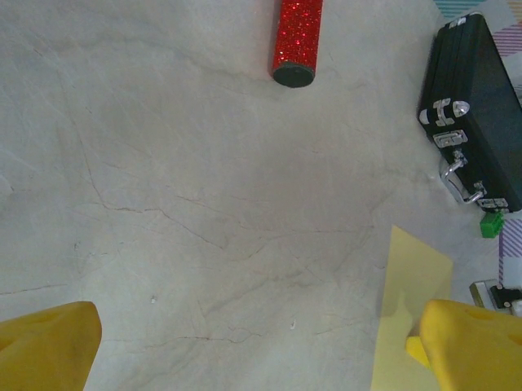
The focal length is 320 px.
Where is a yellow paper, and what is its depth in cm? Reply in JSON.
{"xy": [418, 270], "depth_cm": 44.5}
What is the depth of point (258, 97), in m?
0.28
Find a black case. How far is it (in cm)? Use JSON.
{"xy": [470, 112], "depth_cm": 42.8}
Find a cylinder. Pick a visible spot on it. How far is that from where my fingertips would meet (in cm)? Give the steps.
Where the fingertips would meet: at (259, 317), depth ≈ 9.3 cm
Cylinder: at (296, 49), depth ≈ 27.4 cm
Forward = object depth - fingertip depth = 27.4 - 9.3 = 18.1 cm
Right of the fingertips ≈ 3.4 cm
Down from the fingertips ≈ -16.2 cm
Straight-line distance = √(forward² + right² + down²) = √(18.1² + 3.4² + (-16.2)²) = 24.5 cm
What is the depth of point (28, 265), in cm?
17.4
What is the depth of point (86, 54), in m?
0.20
